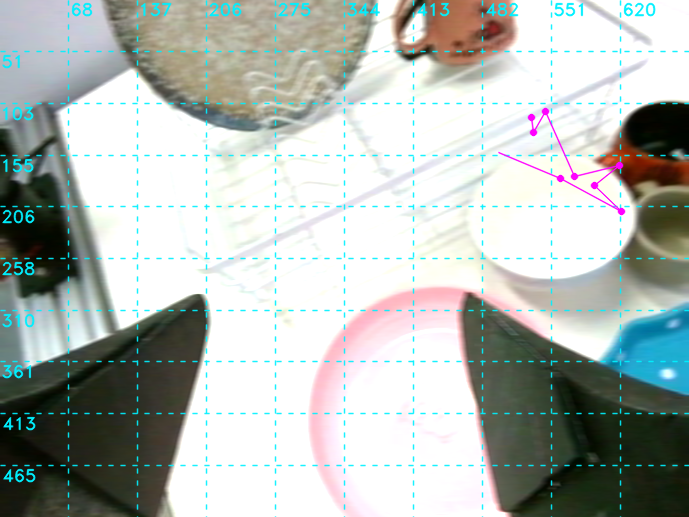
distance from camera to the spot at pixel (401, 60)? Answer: ~60.2 centimeters
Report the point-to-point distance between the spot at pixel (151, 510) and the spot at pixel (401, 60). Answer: ~59.3 centimeters
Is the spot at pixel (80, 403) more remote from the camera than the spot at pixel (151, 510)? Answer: nope
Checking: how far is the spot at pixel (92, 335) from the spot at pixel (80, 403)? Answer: ~47.1 centimeters
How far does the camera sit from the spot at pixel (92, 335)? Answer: ~49.6 centimeters
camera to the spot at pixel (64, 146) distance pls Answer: ~70.0 centimeters
